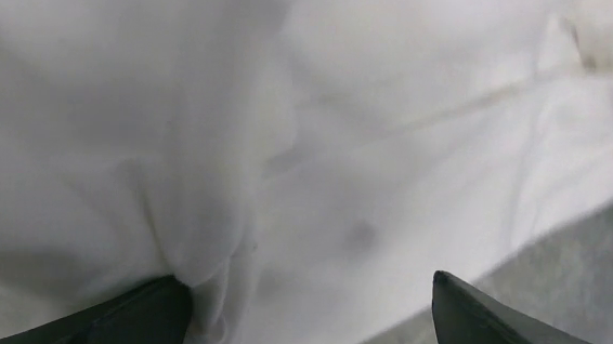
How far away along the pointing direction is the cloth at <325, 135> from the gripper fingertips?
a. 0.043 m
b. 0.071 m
a
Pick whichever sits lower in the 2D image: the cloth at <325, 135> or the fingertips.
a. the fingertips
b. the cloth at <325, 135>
a
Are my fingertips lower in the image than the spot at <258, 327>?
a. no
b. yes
a
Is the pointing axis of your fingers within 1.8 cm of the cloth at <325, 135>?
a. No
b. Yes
a
